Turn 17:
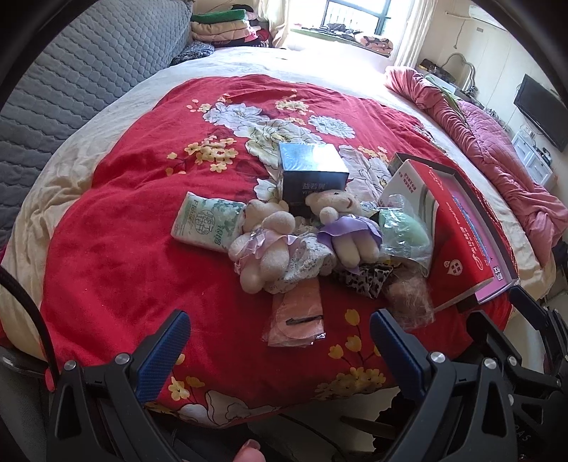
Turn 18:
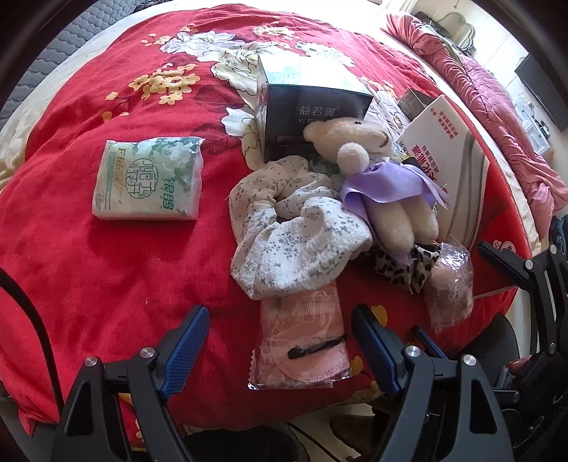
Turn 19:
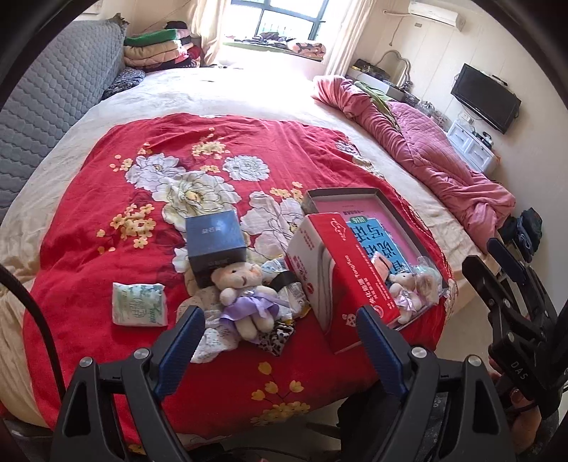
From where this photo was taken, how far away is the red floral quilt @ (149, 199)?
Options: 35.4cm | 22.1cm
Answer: 35.4cm
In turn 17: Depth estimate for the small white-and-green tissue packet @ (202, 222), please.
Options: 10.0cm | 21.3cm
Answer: 21.3cm
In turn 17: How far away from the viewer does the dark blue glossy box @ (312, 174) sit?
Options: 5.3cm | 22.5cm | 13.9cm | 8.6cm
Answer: 22.5cm
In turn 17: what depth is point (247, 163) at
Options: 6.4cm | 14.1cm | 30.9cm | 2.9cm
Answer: 30.9cm
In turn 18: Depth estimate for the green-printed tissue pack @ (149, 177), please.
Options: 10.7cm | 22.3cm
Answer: 10.7cm
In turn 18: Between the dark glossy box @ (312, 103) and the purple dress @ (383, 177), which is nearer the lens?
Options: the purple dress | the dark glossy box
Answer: the purple dress
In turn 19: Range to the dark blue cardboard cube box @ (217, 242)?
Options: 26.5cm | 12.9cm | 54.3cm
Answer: 26.5cm
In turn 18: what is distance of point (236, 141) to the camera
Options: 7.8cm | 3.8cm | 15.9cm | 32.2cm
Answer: 15.9cm
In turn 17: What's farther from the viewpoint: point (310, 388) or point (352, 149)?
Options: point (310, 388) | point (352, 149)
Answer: point (352, 149)
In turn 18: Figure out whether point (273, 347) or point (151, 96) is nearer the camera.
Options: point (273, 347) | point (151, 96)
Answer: point (273, 347)
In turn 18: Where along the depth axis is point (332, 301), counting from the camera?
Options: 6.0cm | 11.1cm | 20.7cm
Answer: 11.1cm
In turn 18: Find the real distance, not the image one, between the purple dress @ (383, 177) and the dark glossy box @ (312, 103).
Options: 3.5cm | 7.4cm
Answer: 7.4cm
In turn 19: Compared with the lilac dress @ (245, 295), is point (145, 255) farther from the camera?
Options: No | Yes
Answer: Yes
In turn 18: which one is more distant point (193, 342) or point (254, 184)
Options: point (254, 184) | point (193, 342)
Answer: point (254, 184)
